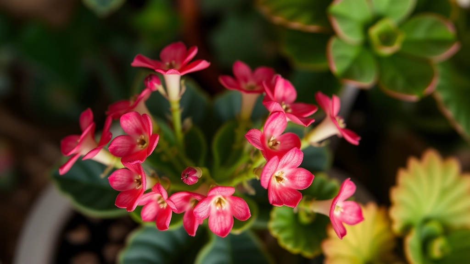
Query: Measure the green leaf at (x=161, y=246) to the flower cluster at (x=208, y=190), straight line. Report lengths in metres. Roughly is fine.
Result: 0.04 m
Query: how long the flower cluster is? Report lengths in metres. Roughly is fine.
Result: 0.06 m
Query: So how far away from us is the tubular flower at (x=86, y=143) in this picture? Report lengths in metres. Roughly is fine.
Result: 0.12 m
Query: The flower cluster is how far from the camera? Report lengths in metres. Roughly is fine.
Result: 0.12 m
Query: I'm trying to tell which is farther from the camera, the green leaf at (x=161, y=246) or the pink flower at (x=173, y=60).
Result: the green leaf
